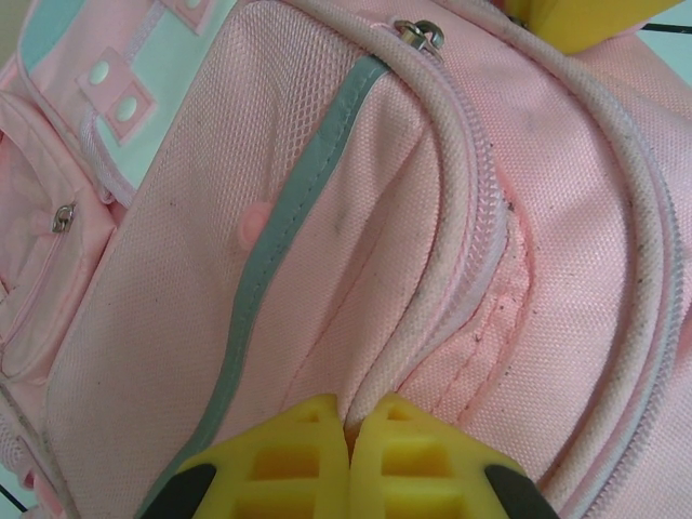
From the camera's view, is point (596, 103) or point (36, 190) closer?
point (596, 103)

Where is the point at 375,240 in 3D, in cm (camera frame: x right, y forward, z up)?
(0.7, 9.5, 0.5)

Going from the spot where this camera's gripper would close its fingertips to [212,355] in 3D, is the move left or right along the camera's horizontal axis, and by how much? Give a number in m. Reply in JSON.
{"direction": "left", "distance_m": 0.042}

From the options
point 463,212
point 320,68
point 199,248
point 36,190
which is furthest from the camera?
point 36,190

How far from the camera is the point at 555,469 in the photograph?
91 millimetres

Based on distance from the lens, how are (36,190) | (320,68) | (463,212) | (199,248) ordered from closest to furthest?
(463,212) < (320,68) < (199,248) < (36,190)

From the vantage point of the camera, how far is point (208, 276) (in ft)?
0.433

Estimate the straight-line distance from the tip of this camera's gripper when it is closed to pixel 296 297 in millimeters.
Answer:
32

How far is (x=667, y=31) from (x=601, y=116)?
0.166 metres

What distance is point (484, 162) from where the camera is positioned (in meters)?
0.088

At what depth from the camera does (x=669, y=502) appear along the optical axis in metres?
0.097

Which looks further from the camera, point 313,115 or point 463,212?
point 313,115

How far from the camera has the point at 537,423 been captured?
0.298ft

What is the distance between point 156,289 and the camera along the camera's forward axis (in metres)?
0.143

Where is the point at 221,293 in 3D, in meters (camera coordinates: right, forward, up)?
(-0.037, 0.128, -0.009)

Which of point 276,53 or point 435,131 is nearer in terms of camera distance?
point 435,131

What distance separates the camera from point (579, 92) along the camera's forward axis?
0.329 feet

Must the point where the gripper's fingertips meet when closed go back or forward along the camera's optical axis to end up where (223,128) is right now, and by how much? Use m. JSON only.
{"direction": "forward", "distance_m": 0.031}

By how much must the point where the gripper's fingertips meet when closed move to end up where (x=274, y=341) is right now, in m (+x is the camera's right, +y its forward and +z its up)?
(-0.020, 0.019, 0.013)

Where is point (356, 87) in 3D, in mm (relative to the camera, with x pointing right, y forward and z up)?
(3, 101, 41)

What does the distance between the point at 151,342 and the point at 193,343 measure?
18mm

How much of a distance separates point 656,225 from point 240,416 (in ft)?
0.370

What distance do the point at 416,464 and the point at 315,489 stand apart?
0.071 ft

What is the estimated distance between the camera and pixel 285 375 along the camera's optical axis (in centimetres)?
10.9

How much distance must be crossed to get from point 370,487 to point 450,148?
0.064m

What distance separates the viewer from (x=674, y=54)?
0.203 m
